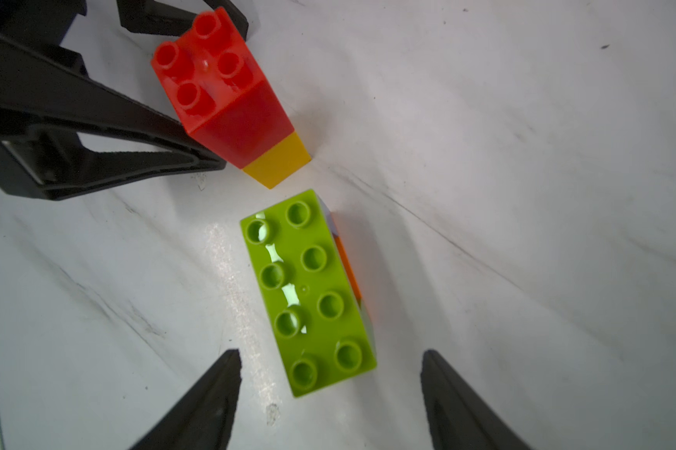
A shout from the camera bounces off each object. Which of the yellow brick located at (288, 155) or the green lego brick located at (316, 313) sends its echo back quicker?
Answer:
the green lego brick
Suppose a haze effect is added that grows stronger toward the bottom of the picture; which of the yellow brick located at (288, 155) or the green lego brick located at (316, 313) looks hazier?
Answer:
the green lego brick
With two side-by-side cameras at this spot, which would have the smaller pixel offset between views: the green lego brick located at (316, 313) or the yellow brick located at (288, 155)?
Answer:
the yellow brick
